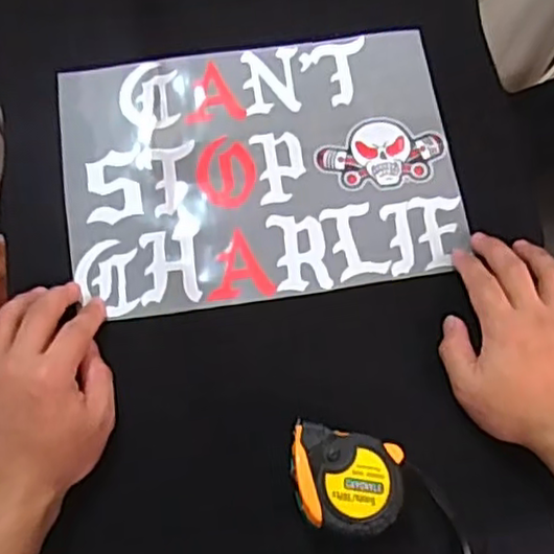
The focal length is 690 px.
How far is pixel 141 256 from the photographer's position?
53.4cm

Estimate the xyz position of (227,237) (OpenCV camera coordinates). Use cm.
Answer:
(-3.8, -2.9, 54.0)

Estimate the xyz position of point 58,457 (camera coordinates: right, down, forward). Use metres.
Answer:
(-0.140, 0.115, 0.433)

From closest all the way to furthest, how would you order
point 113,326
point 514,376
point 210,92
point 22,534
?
point 22,534
point 514,376
point 113,326
point 210,92

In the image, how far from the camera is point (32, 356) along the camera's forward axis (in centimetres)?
45.1

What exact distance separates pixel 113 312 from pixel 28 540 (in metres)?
0.17

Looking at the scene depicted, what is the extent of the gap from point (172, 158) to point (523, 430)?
1.095 feet

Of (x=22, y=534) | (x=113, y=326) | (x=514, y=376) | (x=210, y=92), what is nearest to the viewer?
(x=22, y=534)

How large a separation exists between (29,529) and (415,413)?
10.81 inches

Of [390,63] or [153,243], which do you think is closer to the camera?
[153,243]

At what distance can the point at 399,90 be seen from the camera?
590 mm

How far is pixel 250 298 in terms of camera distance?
0.52m

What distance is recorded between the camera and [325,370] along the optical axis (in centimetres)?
51.3

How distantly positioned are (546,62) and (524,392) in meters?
0.93

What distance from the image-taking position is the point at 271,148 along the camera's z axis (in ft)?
1.87

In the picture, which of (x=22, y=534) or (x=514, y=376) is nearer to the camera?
(x=22, y=534)

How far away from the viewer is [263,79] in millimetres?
593

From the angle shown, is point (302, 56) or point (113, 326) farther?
point (302, 56)

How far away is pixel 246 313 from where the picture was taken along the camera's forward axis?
51.8 centimetres

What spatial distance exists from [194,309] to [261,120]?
171 mm

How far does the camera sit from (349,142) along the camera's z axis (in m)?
0.57

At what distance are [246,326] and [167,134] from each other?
0.17 metres

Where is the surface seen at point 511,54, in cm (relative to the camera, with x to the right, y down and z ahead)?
(40.5, -38.0, 124.3)
